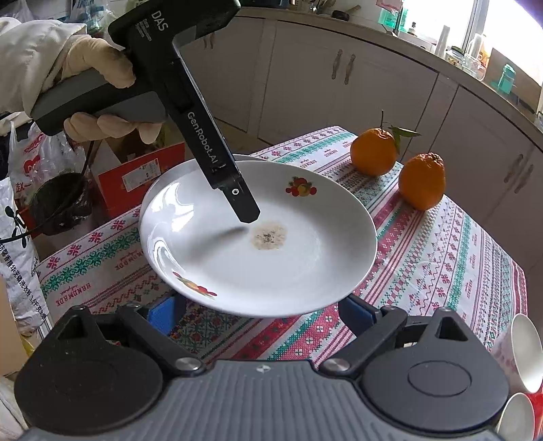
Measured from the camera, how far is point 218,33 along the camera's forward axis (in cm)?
107.8

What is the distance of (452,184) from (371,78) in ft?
1.742

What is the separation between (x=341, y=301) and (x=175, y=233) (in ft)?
0.366

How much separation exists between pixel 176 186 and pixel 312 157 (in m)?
0.271

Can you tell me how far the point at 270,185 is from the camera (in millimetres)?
209

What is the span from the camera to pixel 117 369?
49mm

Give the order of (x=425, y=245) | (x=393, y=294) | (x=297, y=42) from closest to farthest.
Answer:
1. (x=393, y=294)
2. (x=425, y=245)
3. (x=297, y=42)

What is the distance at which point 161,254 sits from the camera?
5.40 inches

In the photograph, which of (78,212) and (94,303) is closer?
(94,303)

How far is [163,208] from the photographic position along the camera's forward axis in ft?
0.538

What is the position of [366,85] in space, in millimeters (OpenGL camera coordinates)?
(415, 588, -826)

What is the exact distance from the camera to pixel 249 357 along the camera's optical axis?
179 mm

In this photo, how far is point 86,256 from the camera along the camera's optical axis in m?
0.207

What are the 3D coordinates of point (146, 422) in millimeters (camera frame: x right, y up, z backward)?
(-23, -38, -36)

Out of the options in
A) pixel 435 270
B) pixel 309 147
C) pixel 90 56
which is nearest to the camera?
pixel 90 56

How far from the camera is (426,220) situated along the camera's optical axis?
0.339 metres

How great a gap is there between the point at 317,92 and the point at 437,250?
942 mm

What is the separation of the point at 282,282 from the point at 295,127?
1.161m

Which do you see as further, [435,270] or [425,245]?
[425,245]

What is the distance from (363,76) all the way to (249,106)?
2.168 ft

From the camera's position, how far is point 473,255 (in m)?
0.309

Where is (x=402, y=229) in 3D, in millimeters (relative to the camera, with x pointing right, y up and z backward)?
(194, 4, -312)
